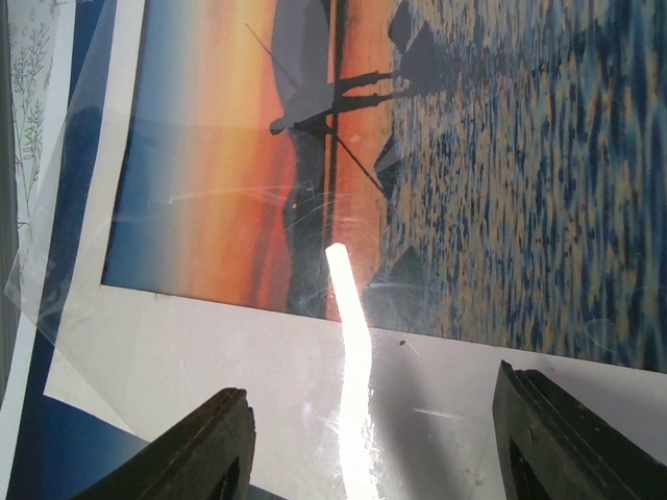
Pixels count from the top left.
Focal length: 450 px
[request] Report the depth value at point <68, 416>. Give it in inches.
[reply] ~7.6 inches
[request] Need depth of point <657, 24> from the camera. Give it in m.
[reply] ~0.090 metres
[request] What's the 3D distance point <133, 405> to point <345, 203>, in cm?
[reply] ~11.3 centimetres
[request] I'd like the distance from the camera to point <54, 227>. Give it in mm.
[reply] ~227 millimetres
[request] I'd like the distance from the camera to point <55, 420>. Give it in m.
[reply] ~0.198 metres
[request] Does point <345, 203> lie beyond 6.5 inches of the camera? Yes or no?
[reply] no
